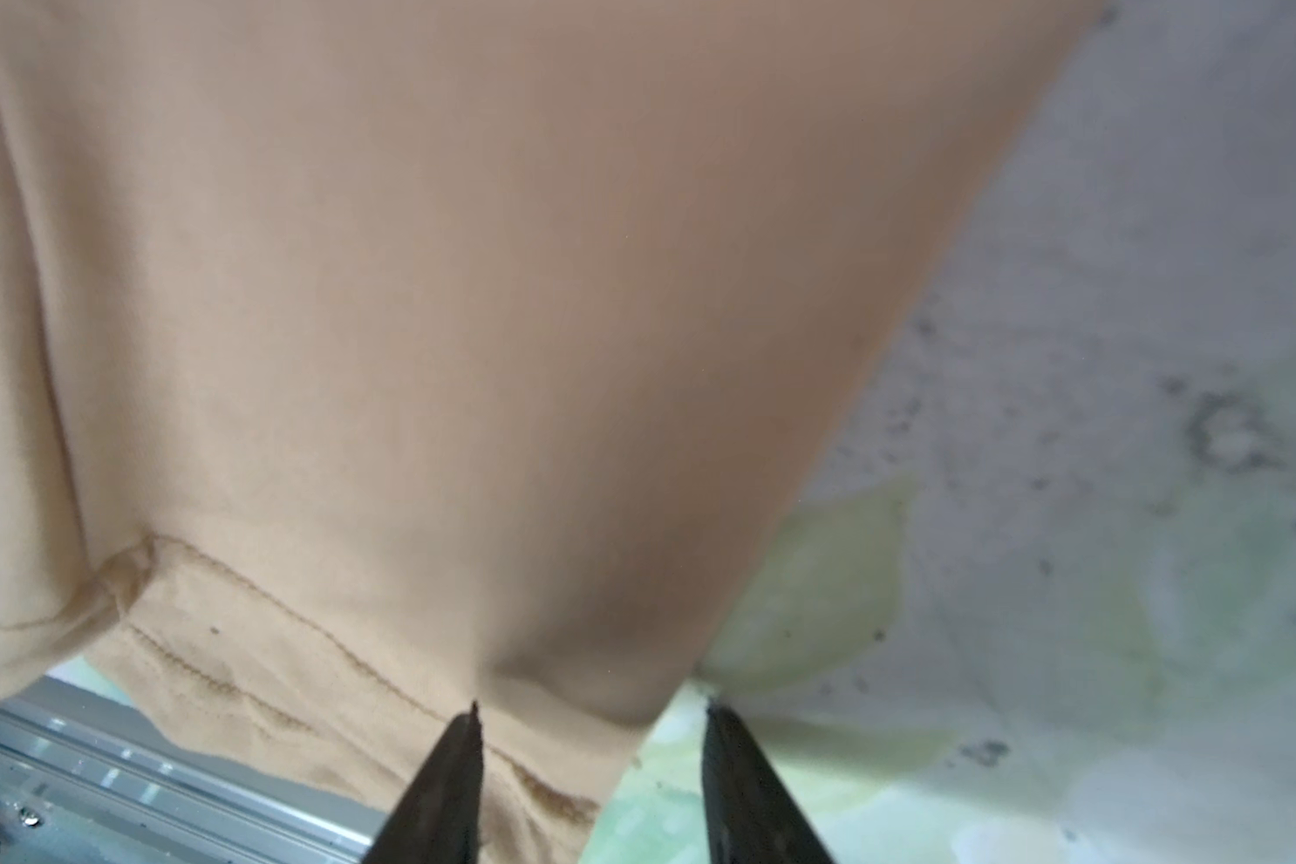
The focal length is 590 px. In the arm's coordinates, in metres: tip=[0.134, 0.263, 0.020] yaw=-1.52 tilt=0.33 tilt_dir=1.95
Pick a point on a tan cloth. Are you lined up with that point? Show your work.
Tan cloth: at (361, 230)
Going straight down, the gripper lands at: (596, 715)
Offset right in the picture ~ -0.029 m
Offset up in the picture ~ 0.074 m
Picture right, in the arm's axes = (cos(yaw), sin(yaw)) = (cos(-1.52), sin(-1.52)) = (0.051, -0.999)
Picture up, in the arm's axes = (-sin(yaw), cos(yaw)) = (0.999, 0.051)
Move = offset right * picture right + offset up * picture up = -0.029 * (0.051, -0.999) + 0.074 * (0.999, 0.051) = (0.072, 0.033) m
Goal = tip + move = (0.134, 0.263) + (0.072, 0.033) = (0.206, 0.296) m
Length of the move = sqrt(0.072**2 + 0.033**2) = 0.079 m
Lined up (within 0.02 m)? 0.079 >= 0.02, so no
